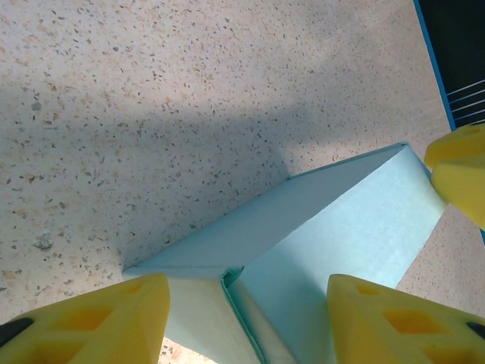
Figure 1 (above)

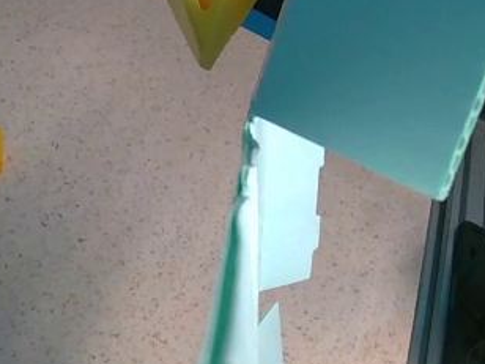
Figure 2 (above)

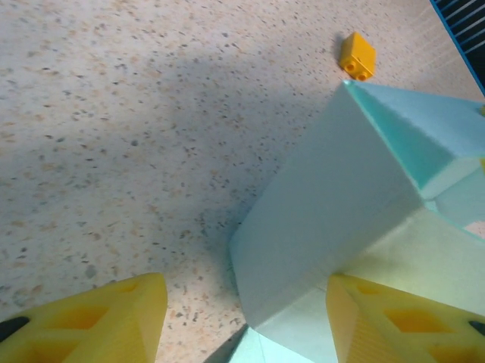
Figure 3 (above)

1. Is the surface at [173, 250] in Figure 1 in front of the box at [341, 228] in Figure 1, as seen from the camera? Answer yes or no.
No.
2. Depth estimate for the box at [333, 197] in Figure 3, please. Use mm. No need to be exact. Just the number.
90
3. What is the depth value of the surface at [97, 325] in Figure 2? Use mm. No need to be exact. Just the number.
445
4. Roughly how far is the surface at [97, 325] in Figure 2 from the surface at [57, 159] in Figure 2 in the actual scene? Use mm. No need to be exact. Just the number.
162
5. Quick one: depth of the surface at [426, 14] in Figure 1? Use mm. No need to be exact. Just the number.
639
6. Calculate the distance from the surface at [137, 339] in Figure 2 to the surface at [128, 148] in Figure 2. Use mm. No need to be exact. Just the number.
193
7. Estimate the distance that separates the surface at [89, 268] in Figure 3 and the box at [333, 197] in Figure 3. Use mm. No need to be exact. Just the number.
101
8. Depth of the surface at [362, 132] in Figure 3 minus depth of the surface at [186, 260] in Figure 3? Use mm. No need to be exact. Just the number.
-61
